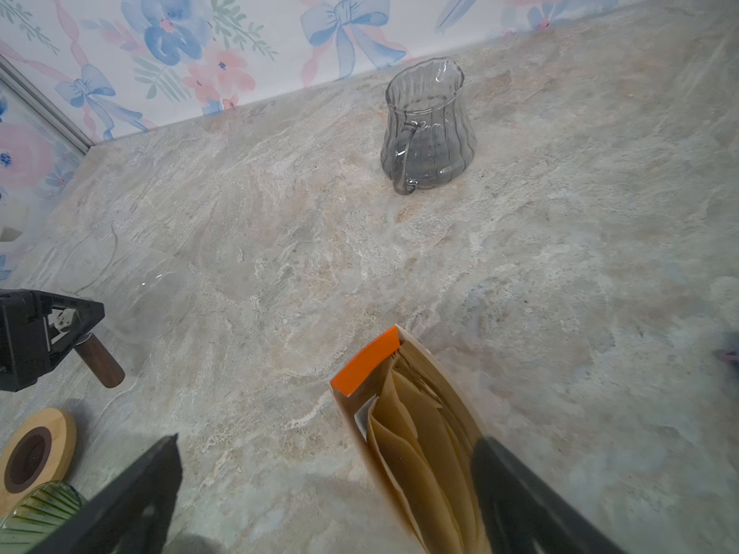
**Question:** Length of the straight line joining the coffee filters located at [415, 446] and the spot at [605, 101]?
**Answer:** 42.6 cm

**Question:** In the actual world, the spot at [692, 501] is how far from the spot at [557, 163]?
**Answer:** 28.5 cm

**Question:** How far is the coffee filters located at [415, 446] from where the picture was taken?
**Answer:** 17.1 cm

**Question:** What is the depth separation between the spot at [123, 294] and the spot at [109, 147], the farther of the two?
**Answer:** 21.5 cm

**Question:** How far away from the viewer does the spot at [692, 501] sit?
**Answer:** 22.9 cm

